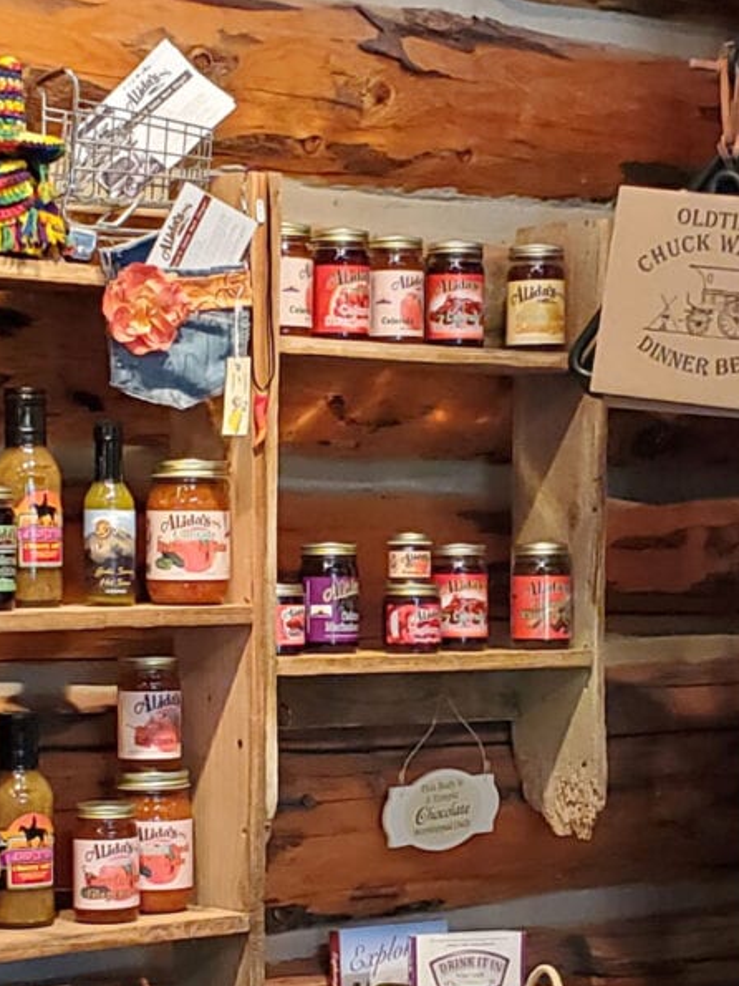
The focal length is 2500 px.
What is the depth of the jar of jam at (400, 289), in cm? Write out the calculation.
Opposite edges: (397, 236), (397, 343)
Real size ≈ 11.3 cm
Size in the image = 343 - 236 = 107 px
Depth = focal length × real size / size in the image = 2500 × 11.3 / 107 = 264.0 cm
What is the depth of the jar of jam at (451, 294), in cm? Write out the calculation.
Opposite edges: (455, 240), (454, 345)
Real size ≈ 11.2 cm
Size in the image = √((455 - 454)² + (345 - 240)²) = 105 px
Depth = focal length × real size / size in the image = 2500 × 11.2 / 105 = 266.7 cm
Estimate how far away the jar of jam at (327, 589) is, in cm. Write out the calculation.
Opposite edges: (328, 541), (334, 650)
Real size ≈ 11.5 cm
Size in the image = √((334 - 328)² + (650 - 541)²) = 109 px
Depth = focal length × real size / size in the image = 2500 × 11.5 / 109 = 263.8 cm
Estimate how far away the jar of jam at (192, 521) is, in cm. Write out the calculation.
Opposite edges: (187, 457), (187, 604)
Real size ≈ 14.5 cm
Size in the image = 604 - 457 = 147 px
Depth = focal length × real size / size in the image = 2500 × 14.5 / 147 = 246.6 cm
